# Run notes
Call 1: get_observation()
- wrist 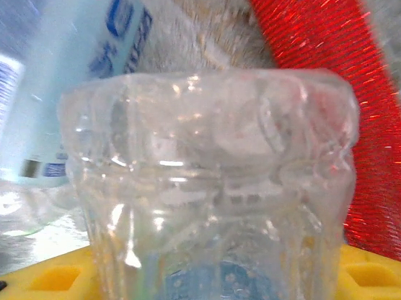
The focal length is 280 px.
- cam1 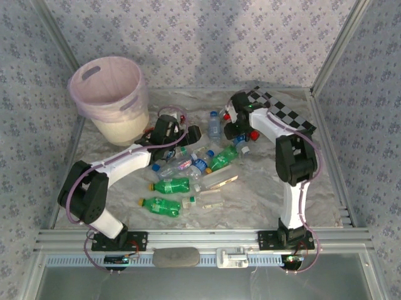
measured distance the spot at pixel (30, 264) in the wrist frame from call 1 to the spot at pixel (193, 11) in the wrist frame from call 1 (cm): 16.0
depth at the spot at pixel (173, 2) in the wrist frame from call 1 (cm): 13.7
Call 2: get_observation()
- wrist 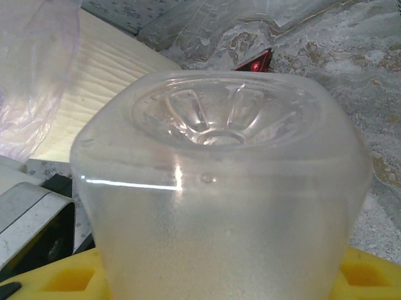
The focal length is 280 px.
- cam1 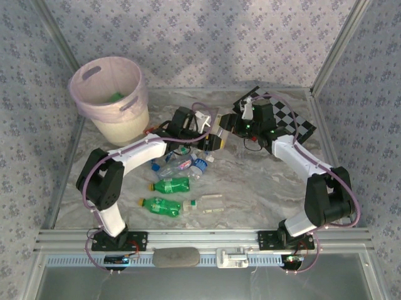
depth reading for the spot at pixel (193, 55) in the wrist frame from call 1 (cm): 14.0
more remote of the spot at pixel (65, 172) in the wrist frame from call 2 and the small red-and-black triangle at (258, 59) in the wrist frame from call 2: spot at pixel (65, 172) in the wrist frame from call 2
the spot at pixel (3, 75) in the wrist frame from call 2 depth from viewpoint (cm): 30.2
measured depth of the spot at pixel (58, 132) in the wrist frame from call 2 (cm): 36.5
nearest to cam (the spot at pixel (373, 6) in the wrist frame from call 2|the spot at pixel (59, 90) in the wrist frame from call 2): spot at pixel (373, 6) in the wrist frame from call 2
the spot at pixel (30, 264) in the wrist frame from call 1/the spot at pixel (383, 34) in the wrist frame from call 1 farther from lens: spot at pixel (30, 264) in the wrist frame from call 1
